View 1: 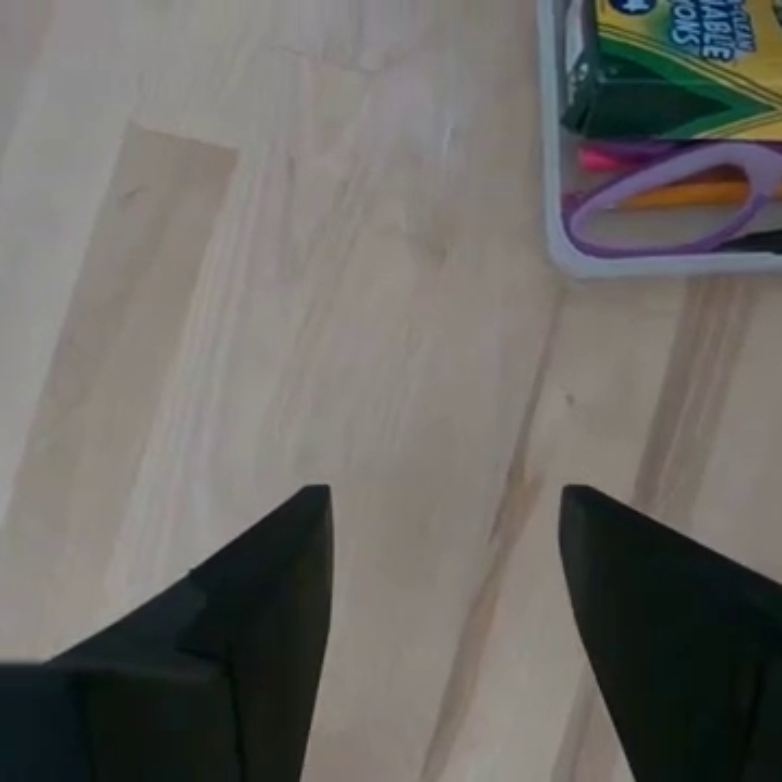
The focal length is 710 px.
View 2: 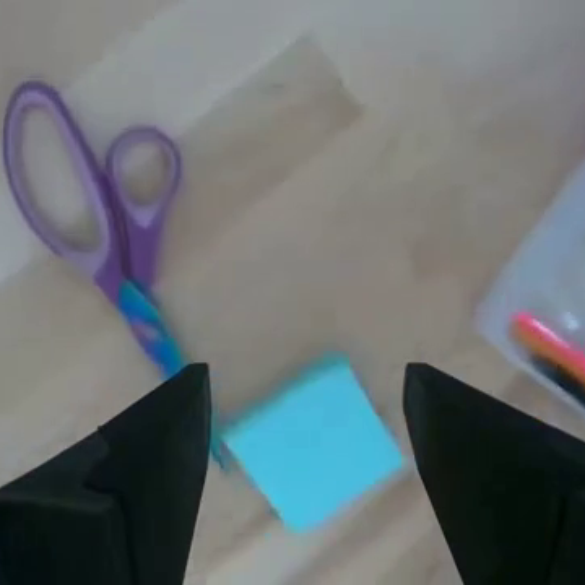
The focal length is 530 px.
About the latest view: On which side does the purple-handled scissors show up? left
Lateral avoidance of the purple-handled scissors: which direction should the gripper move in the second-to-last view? left
